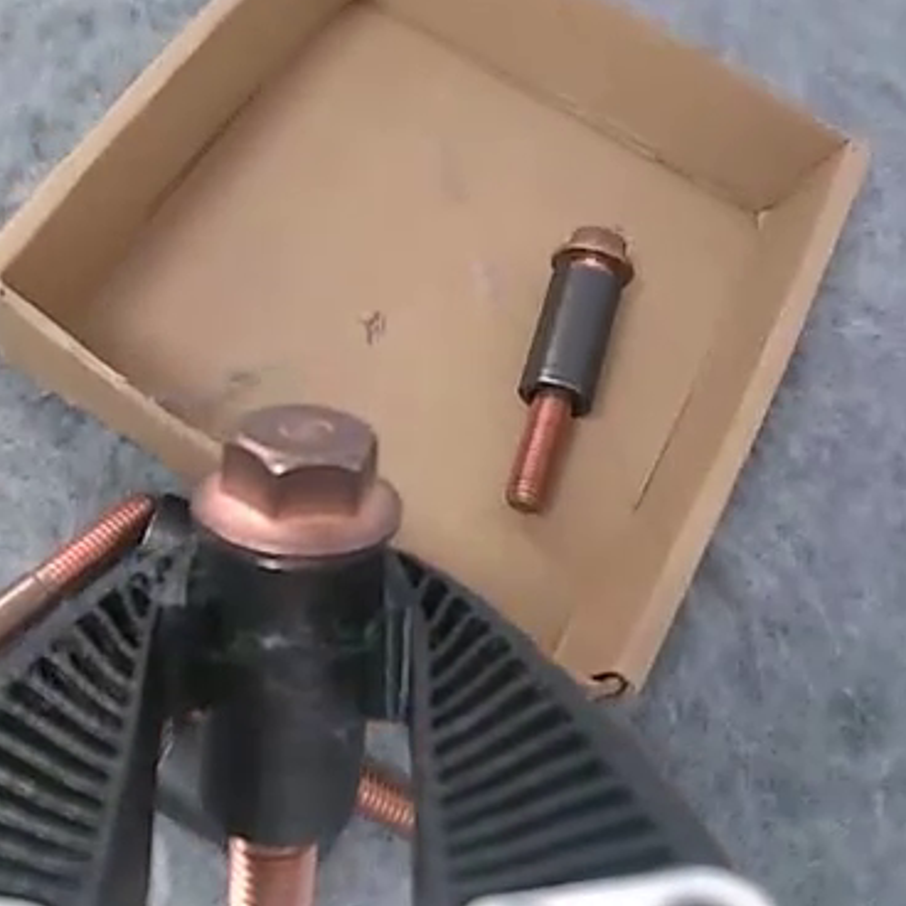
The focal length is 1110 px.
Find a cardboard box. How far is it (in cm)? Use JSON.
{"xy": [321, 208], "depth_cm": 29.0}
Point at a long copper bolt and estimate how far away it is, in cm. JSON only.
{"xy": [272, 897], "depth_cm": 12.4}
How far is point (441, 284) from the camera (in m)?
0.285
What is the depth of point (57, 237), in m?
0.242
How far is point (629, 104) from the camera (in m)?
0.304
